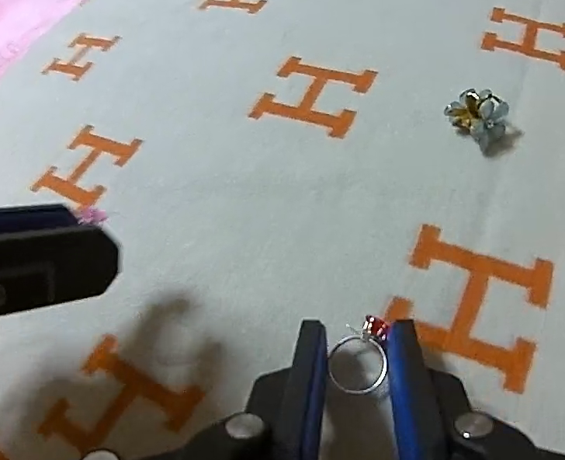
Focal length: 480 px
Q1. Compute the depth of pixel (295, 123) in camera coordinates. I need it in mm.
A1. 192 mm

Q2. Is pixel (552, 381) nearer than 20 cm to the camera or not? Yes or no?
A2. yes

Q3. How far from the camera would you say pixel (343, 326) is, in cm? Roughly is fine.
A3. 14 cm

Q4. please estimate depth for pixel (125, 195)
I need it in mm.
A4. 190 mm

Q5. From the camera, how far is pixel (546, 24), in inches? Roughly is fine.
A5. 8 in

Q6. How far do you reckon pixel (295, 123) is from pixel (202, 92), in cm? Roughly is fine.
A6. 6 cm

